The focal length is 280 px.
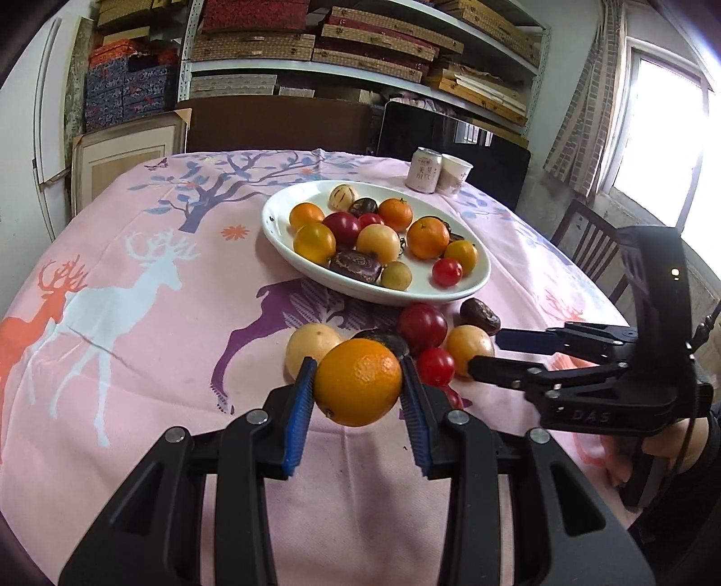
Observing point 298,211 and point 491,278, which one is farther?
point 491,278

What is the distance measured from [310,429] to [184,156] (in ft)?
2.12

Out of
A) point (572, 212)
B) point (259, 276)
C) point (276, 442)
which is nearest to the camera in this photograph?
point (276, 442)

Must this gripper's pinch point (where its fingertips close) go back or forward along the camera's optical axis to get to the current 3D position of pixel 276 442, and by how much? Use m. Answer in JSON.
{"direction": "back", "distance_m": 0.060}

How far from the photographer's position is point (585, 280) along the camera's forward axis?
382 mm

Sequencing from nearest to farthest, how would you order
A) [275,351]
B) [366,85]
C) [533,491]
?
[533,491], [275,351], [366,85]

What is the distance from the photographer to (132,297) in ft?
0.59

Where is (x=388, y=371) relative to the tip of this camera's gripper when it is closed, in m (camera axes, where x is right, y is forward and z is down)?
(0.013, -0.024, -0.006)

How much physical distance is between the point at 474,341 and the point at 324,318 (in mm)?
118

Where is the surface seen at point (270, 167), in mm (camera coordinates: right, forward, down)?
(-174, 500, -261)

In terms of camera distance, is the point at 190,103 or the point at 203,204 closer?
the point at 203,204

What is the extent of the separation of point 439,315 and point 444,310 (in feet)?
0.18

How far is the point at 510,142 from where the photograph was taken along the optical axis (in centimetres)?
122.4

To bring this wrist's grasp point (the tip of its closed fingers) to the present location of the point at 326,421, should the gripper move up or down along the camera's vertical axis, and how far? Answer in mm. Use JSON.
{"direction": "down", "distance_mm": 40}

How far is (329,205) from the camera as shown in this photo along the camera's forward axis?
0.36 meters

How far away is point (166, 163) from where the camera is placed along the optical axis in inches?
18.08

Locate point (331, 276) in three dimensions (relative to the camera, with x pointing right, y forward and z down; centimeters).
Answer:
(-1.8, 20.0, -1.5)

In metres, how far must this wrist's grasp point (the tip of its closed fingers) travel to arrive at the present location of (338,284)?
0.09

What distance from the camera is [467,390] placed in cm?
18.9

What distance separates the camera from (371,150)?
46.99 inches

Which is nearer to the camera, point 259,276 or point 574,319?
point 259,276

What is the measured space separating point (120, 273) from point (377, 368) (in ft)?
0.85

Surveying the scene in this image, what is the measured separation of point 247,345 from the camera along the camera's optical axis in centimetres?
18.4

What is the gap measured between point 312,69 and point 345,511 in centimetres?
137.0

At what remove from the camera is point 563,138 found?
1.06m

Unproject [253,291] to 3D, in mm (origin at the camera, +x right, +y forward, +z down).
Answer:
(-88, 226, -4)
